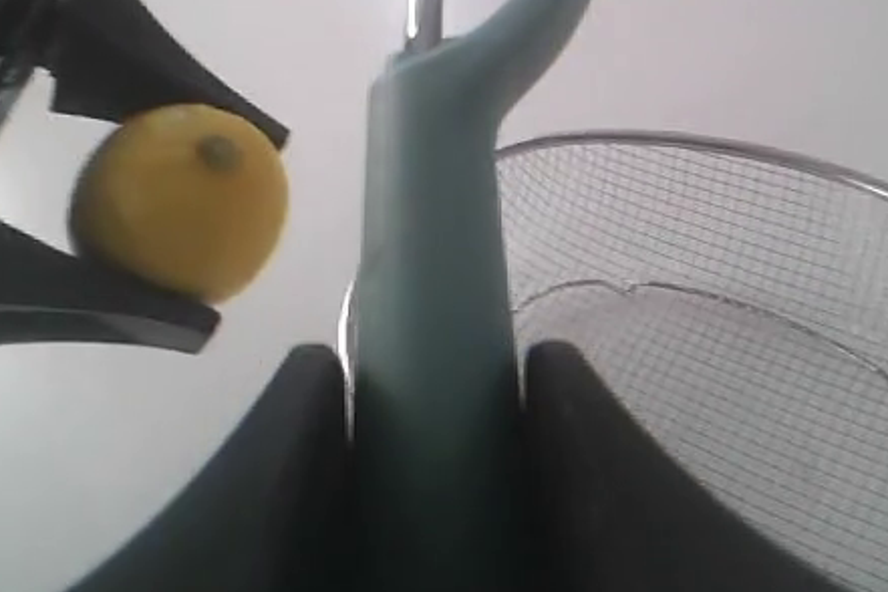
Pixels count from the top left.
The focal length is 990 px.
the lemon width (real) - 57 mm
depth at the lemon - 271 mm
